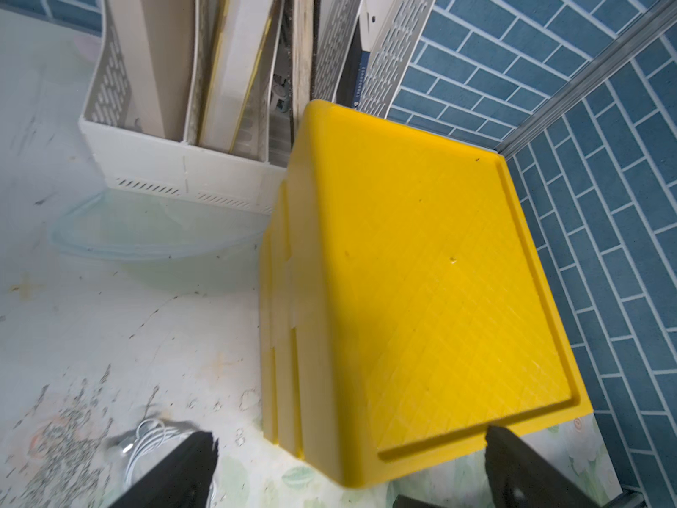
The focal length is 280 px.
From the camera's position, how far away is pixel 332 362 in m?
0.13

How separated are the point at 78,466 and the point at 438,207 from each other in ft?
1.18

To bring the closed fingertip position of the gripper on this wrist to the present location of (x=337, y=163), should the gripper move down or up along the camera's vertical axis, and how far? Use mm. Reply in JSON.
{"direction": "up", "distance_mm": 107}

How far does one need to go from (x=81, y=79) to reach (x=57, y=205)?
0.17 meters

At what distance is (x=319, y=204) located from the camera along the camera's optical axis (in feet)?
0.54

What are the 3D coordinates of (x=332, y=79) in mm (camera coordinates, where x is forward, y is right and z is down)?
(389, -7, -213)

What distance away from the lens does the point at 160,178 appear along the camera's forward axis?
0.33m

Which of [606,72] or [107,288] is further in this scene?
[606,72]

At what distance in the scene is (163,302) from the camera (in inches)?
12.38

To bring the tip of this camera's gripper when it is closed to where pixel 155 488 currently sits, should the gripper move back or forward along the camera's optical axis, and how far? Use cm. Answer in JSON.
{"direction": "back", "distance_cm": 2.5}

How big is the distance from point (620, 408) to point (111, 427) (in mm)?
812

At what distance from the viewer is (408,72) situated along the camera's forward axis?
0.55m

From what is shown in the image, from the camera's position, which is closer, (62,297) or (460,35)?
(62,297)

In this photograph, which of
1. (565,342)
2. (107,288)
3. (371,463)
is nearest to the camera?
(371,463)

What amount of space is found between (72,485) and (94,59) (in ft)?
1.51

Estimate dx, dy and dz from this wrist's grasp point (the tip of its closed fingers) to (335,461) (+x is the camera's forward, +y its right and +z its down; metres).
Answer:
(0.031, -0.005, 0.031)

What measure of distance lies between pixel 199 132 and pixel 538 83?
0.67 metres

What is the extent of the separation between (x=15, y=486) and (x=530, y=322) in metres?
0.42

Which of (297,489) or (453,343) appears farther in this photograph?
(297,489)

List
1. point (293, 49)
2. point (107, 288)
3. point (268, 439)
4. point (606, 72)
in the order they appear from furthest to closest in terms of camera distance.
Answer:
point (606, 72) → point (293, 49) → point (107, 288) → point (268, 439)

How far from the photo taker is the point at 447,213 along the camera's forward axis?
0.656 ft

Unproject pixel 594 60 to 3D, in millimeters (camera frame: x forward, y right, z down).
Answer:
(576, 514, -361)

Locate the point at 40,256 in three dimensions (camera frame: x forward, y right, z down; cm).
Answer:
(29.2, -29.5, 0.2)

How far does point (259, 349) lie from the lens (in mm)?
332

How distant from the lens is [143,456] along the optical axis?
0.26m

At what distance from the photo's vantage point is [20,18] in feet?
1.26

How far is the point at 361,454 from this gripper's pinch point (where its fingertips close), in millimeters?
36
